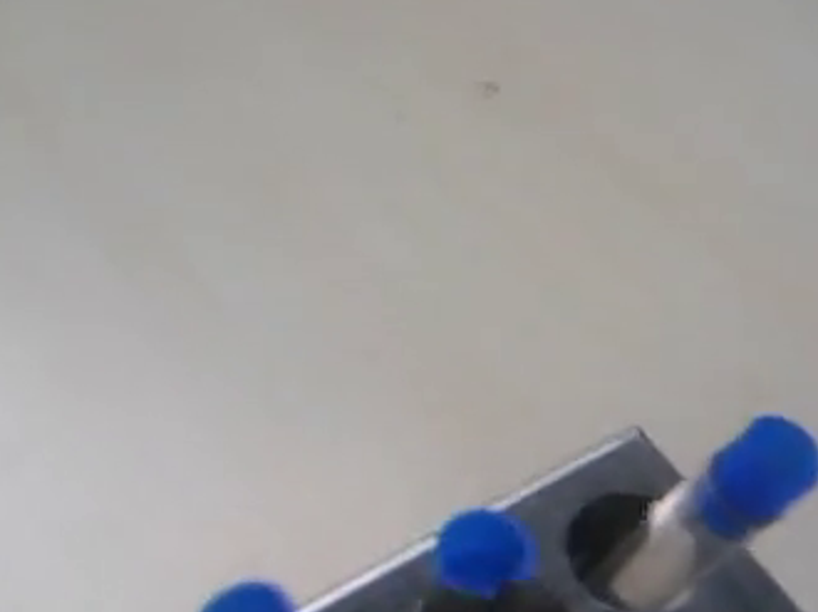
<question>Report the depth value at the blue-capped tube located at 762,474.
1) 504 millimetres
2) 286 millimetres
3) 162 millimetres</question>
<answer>3</answer>
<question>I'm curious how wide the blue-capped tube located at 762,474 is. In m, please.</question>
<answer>0.011 metres.</answer>
